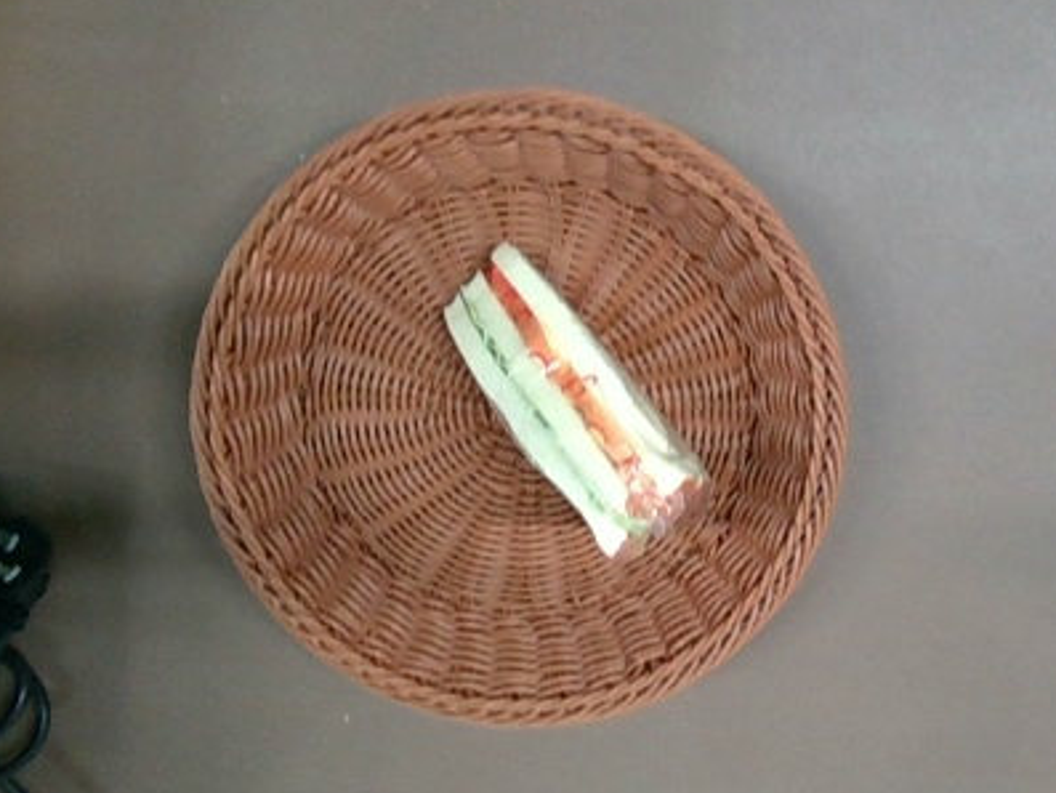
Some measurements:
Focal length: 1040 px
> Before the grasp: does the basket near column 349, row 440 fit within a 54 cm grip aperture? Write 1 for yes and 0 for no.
1
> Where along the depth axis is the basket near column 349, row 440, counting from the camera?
approximately 503 mm
